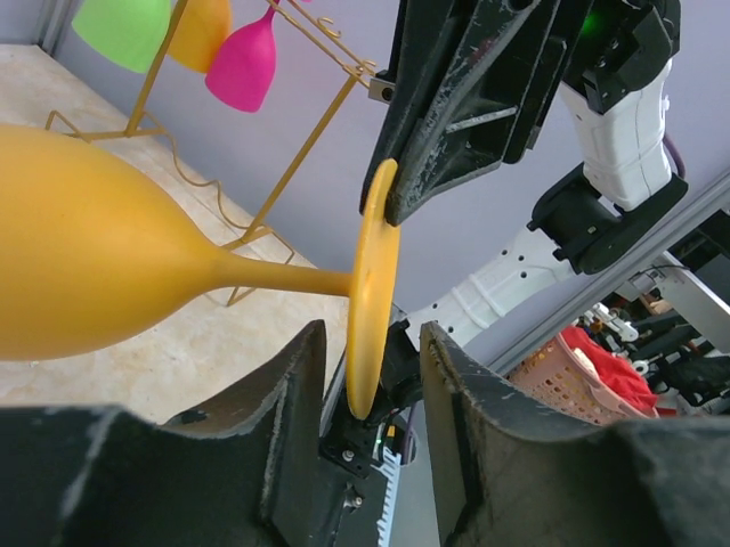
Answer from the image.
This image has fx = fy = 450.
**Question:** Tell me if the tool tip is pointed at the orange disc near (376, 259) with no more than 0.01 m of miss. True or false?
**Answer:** false

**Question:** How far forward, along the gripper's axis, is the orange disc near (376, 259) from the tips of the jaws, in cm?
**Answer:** Approximately 0.8 cm.

